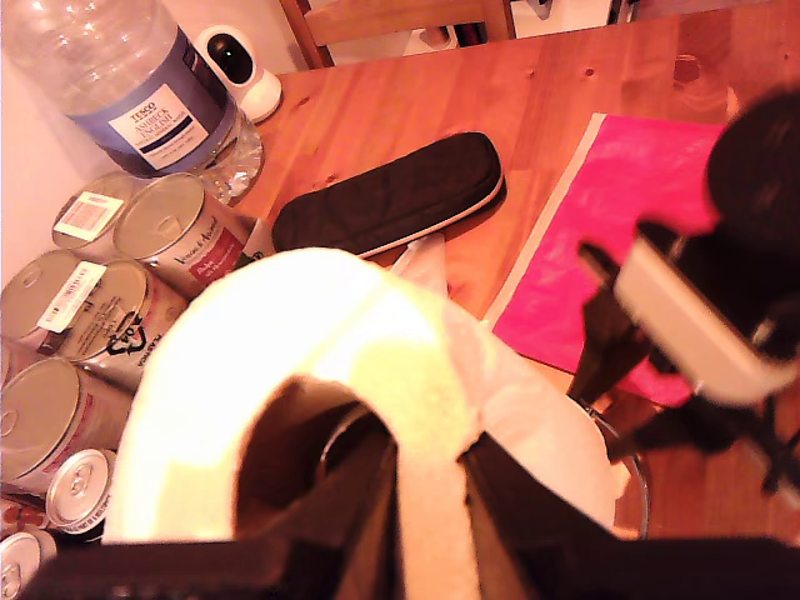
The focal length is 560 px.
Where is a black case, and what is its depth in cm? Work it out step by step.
Pixel: (389, 193)
Edges: (276, 251), (500, 161)
Apparent size = √((500 - 276)² + (251 - 161)²) = 241 px
Physical size ≈ 23.4 cm
Distance = focal length × physical size / apparent size = 560 × 23.4 / 241 = 54.4 cm
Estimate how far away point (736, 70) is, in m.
0.525
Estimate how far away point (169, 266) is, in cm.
51.8
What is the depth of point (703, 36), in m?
0.562
